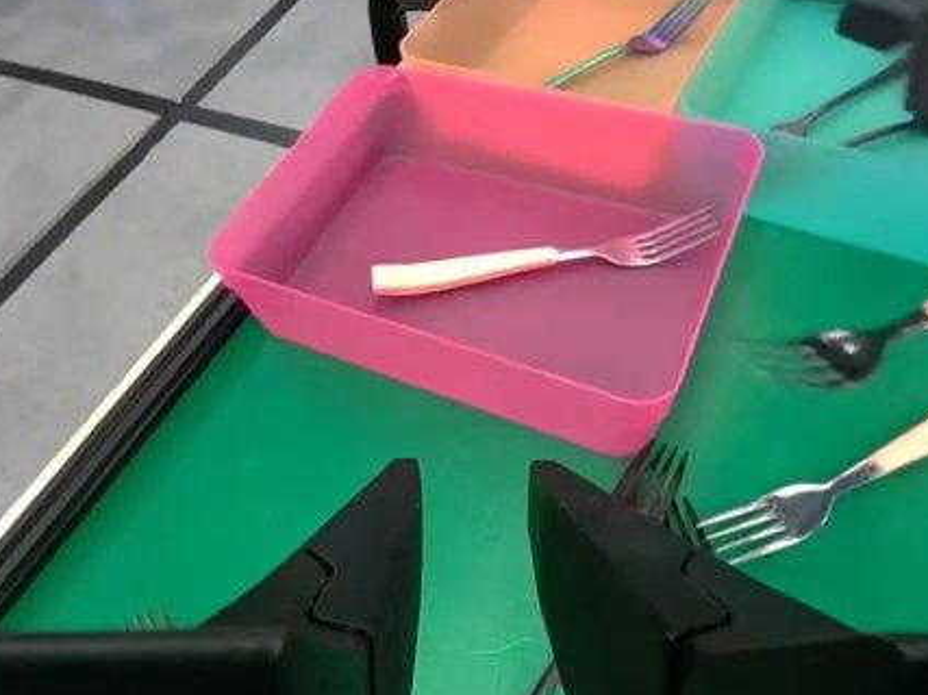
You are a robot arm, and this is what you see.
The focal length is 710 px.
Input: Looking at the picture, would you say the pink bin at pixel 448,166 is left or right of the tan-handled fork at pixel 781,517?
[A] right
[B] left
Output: B
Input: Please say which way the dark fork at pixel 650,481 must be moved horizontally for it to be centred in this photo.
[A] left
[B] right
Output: A
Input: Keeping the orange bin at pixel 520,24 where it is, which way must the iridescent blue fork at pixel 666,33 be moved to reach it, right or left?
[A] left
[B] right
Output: A
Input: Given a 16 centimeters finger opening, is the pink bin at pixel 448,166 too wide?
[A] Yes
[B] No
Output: A
